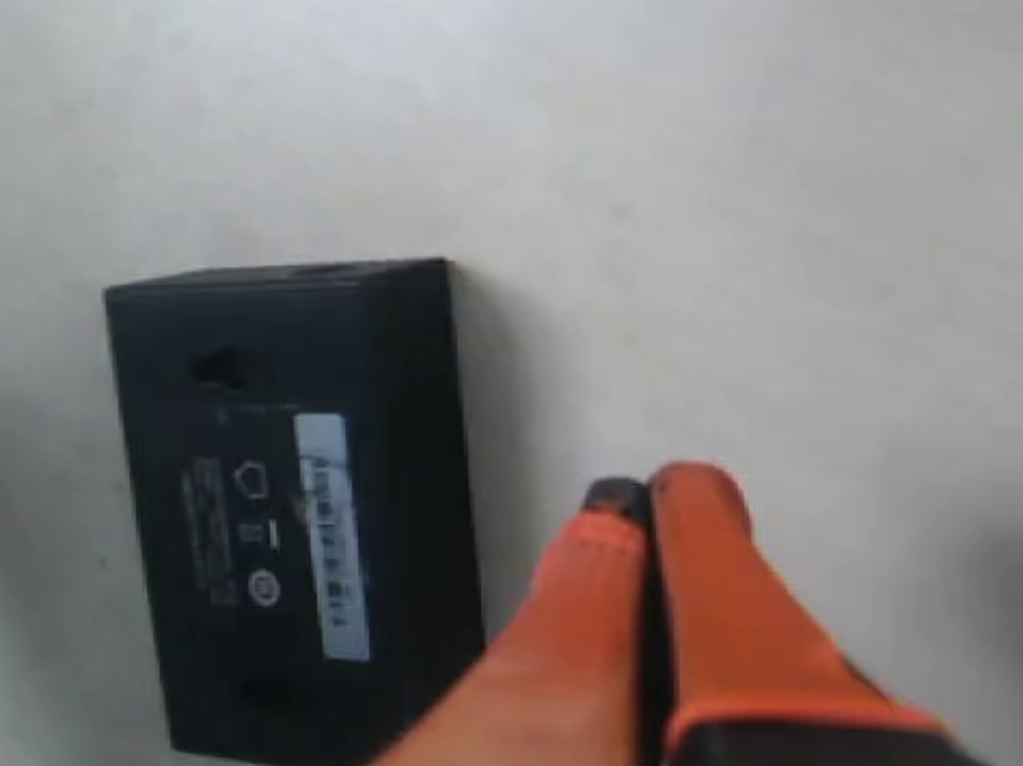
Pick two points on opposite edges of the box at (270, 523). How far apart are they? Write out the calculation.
Actual span ≈ 5.2 cm
Endpoints: (138, 537), (471, 503)
Span in the image = √((471 − 138)² + (537 − 503)²) = 335 px
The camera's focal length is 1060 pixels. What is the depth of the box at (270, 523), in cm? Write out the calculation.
Depth = focal length × actual span / span in the image = 1060 × 5.2 / 335 = 16.5 cm
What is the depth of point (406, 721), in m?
0.16
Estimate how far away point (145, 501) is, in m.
0.17
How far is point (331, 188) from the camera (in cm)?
17.3
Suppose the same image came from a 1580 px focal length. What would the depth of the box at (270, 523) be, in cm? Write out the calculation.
Depth = focal length × actual span / span in the image = 1580 × 5.2 / 335 = 24.5 cm
